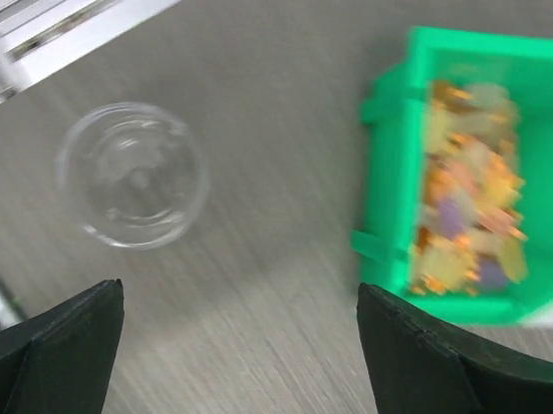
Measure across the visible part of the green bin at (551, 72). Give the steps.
Actual size ≈ 18.0 cm
Edges: (471, 323), (493, 34)
Size in pixels = √((493 − 471)² + (323 − 34)²) = 290 px
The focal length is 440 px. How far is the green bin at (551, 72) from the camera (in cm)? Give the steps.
Depth = focal length × actual size / size in pixels = 440 × 18.0 / 290 = 27.3 cm
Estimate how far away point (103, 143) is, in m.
0.29
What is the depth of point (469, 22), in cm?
31.1
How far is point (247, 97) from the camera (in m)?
0.30
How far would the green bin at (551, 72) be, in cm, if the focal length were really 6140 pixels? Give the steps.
Depth = focal length × actual size / size in pixels = 6140 × 18.0 / 290 = 381.1 cm
